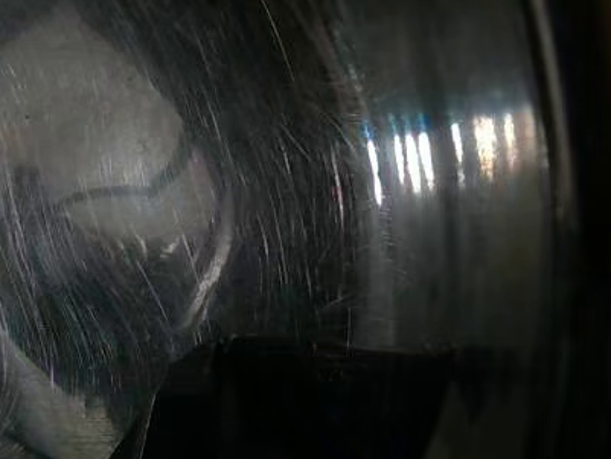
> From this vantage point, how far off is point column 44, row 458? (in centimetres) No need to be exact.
13 cm.
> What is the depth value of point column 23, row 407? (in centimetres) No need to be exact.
Its depth is about 13 cm.
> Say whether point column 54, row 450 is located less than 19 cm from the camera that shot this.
Yes
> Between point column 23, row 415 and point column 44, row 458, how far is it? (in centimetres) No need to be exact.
It comes to 1 cm.
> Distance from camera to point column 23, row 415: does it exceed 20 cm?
No
